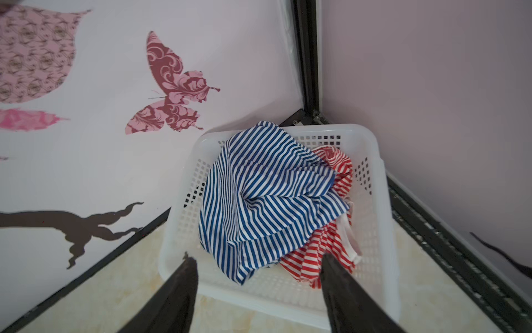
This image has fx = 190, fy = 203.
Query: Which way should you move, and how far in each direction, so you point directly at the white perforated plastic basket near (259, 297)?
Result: 0 cm to the right, then 18 cm down.
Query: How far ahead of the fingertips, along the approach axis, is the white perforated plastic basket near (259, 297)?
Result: Approx. 9 cm.
